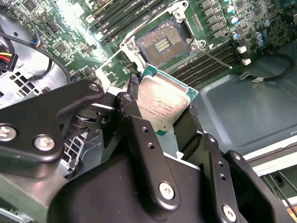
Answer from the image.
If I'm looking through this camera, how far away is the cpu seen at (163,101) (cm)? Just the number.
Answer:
15
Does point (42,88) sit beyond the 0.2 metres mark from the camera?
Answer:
Yes.
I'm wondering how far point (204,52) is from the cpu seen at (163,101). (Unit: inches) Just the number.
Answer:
6
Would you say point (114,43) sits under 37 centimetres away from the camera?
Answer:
Yes.
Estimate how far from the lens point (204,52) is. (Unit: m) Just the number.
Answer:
0.26
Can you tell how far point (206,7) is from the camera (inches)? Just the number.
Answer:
9
